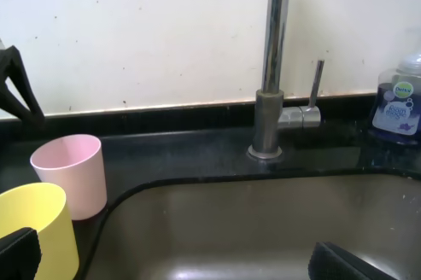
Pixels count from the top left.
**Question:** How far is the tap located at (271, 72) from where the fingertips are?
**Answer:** 32.6 cm

